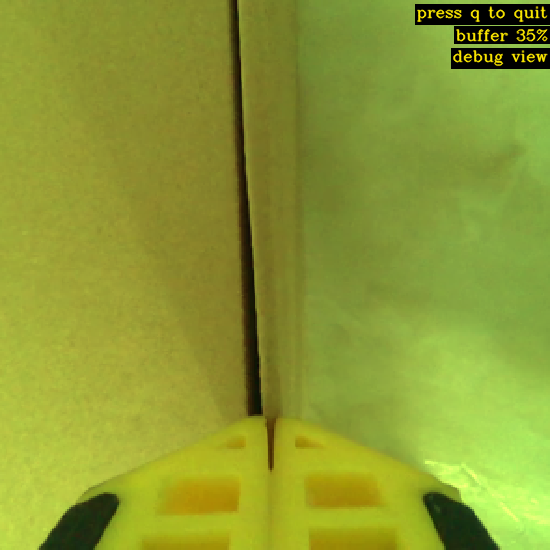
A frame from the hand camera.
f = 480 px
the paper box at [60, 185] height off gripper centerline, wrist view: up: 3.6 cm
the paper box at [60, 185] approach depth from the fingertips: 5.5 cm
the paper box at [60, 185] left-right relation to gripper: left
